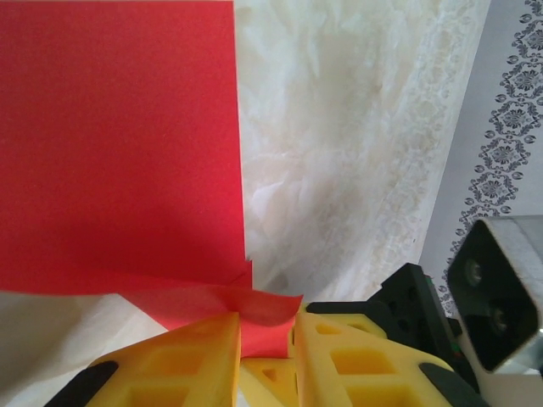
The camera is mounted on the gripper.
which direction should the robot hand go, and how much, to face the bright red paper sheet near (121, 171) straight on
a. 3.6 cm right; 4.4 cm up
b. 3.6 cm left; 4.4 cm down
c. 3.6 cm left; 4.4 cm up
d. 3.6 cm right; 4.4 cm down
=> c.
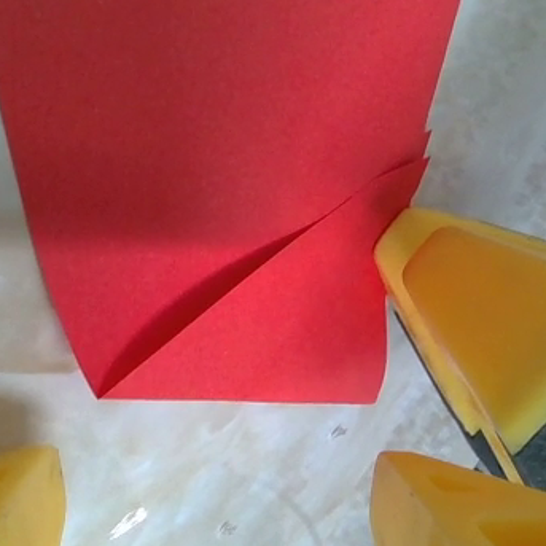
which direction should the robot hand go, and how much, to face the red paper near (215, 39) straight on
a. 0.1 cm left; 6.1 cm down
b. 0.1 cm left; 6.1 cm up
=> b.
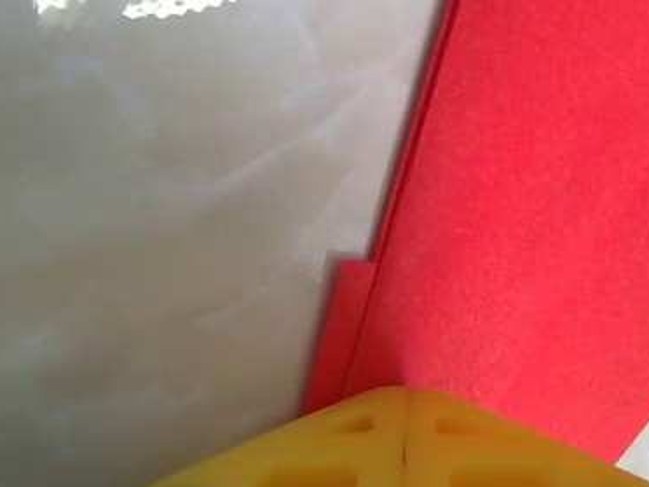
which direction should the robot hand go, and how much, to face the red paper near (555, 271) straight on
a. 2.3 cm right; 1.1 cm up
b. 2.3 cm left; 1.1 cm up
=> a.
